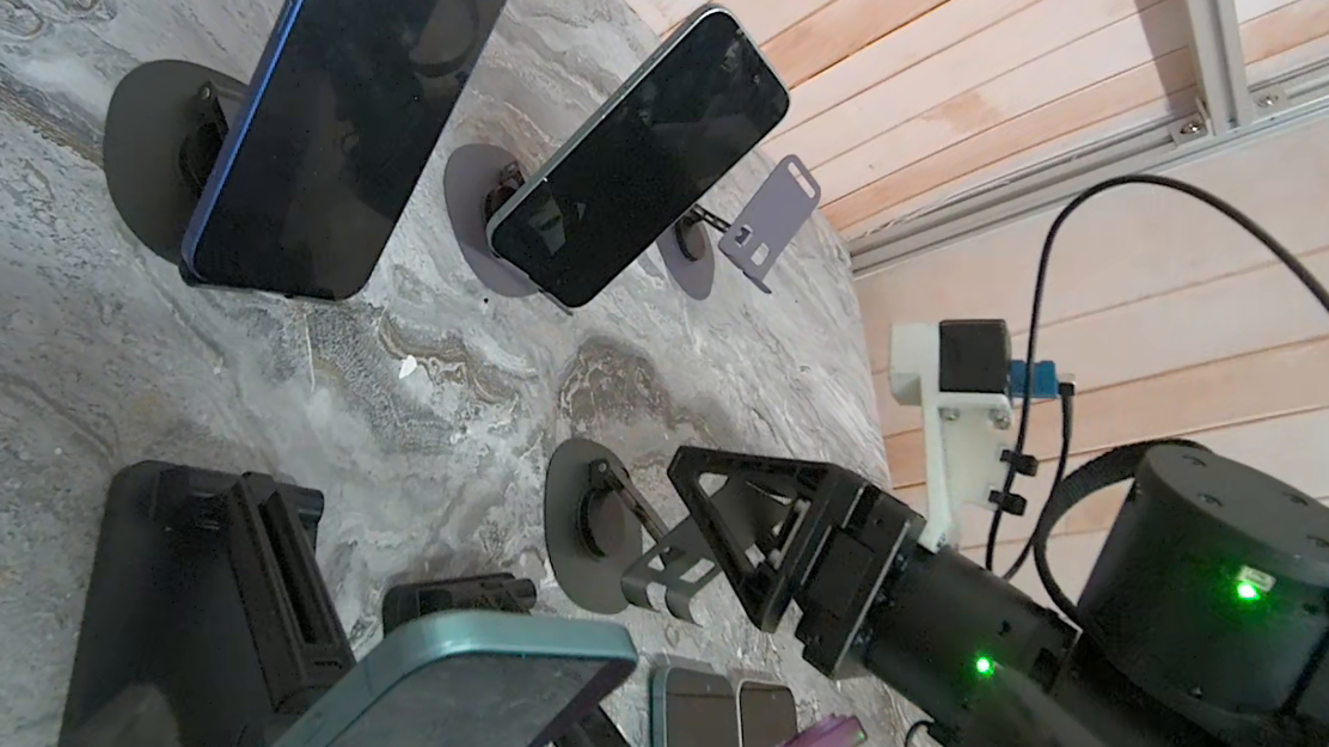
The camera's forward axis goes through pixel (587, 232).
> Give the pale-edged phone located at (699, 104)'s coordinates in the camera frame, in centimeters, with axes x forward, y left, z up.
35.0, -5.6, 6.2
